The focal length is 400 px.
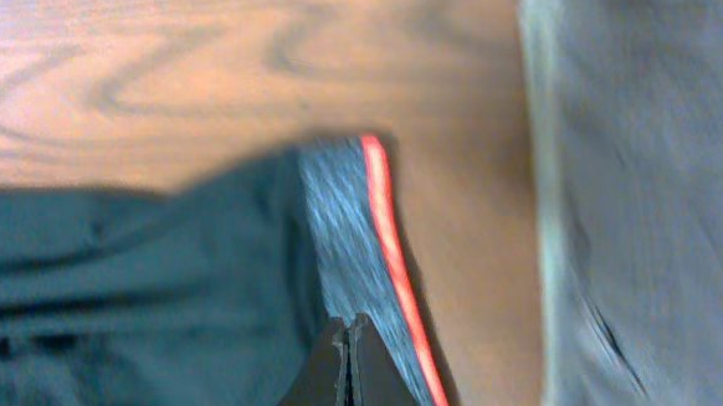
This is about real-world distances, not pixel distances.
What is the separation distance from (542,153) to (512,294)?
0.074m

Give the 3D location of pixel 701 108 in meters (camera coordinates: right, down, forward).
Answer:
(0.162, -0.045, 0.196)

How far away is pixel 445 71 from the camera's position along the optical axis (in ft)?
0.747

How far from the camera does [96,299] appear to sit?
0.250m

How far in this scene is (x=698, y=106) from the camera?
196 millimetres

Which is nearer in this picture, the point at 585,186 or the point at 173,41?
the point at 585,186

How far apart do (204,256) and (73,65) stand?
0.183 m

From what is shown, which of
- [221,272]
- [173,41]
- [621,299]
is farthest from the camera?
[173,41]

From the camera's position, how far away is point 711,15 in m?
0.201

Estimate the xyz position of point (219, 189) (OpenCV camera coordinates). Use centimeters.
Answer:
(-8.8, -0.8, 24.6)

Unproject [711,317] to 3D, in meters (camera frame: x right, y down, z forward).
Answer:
(0.155, 0.051, 0.183)

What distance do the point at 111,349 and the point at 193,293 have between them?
0.214ft

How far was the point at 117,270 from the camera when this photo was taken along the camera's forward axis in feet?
0.823

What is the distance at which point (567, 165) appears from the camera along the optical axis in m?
0.205

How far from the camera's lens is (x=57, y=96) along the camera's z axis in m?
0.285

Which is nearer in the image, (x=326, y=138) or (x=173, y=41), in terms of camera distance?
(x=326, y=138)

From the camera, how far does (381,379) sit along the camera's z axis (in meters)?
0.065

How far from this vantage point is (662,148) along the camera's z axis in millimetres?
196

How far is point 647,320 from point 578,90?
0.115m

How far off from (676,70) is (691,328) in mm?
123

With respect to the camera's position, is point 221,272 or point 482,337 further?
point 221,272

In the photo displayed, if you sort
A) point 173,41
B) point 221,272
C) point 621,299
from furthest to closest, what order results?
1. point 173,41
2. point 221,272
3. point 621,299
